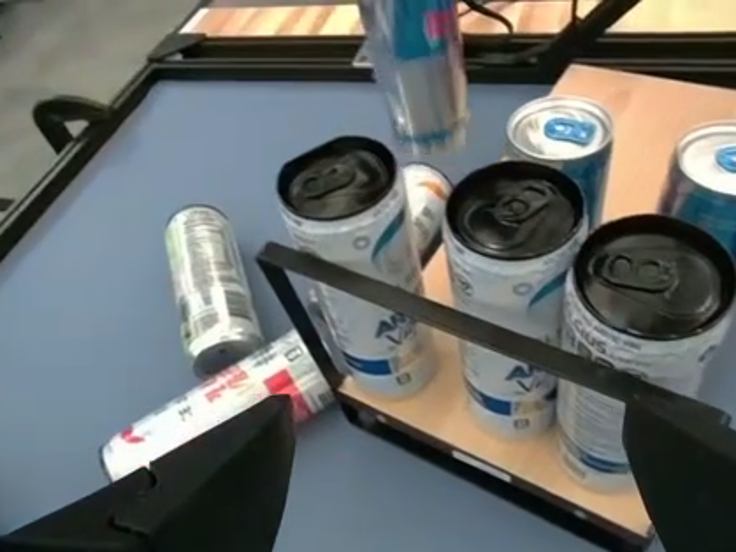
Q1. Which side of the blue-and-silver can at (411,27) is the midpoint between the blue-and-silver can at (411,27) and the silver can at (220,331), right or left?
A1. left

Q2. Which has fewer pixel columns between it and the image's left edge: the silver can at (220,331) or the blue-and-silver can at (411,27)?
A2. the silver can

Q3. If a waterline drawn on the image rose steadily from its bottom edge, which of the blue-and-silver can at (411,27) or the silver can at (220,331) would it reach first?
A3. the silver can

